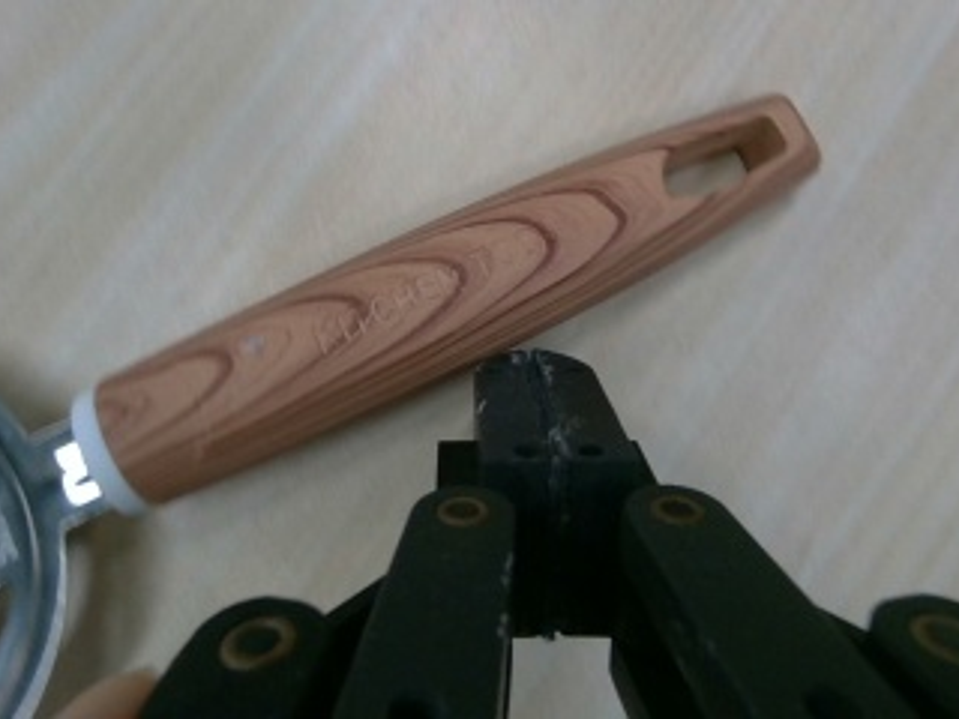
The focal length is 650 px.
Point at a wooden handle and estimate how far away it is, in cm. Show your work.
Position in the image: (457, 292)
Edges: (108, 450), (806, 131)
Span in the image = √((806 − 108)² + (450 − 131)²) = 767 px
Actual span ≈ 12.8 cm
Distance = focal length × actual span ÷ span in the image = 650 × 12.8 ÷ 767 = 10.8 cm
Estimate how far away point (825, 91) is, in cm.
12.1
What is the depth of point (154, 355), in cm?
10.5
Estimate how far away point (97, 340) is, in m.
0.11
